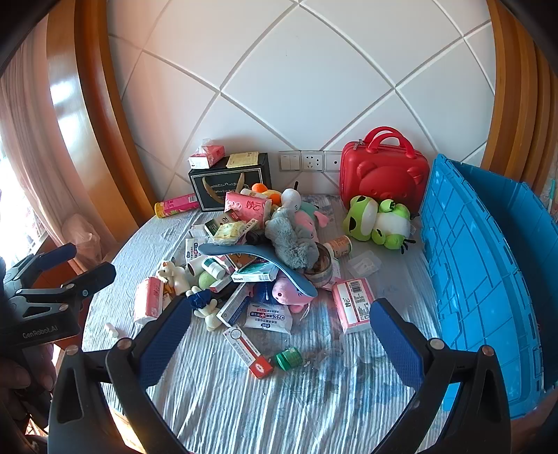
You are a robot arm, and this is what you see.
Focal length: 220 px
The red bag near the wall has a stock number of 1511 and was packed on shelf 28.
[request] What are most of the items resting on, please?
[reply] A table with a light grey cloth
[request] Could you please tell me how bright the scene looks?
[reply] Bright and well lit
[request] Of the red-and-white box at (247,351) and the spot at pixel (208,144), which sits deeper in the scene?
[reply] the spot at pixel (208,144)
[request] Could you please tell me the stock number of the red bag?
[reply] The red bag's stock number is 1511.
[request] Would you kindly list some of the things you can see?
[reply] I can see stuffed toys, several boxes and packages, a red bag, a large blue bin and a black robot gripper.
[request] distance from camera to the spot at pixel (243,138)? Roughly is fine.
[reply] 74 cm
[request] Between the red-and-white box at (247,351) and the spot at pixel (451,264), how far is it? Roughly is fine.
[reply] 47 cm
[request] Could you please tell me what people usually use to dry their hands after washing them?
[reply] A towel
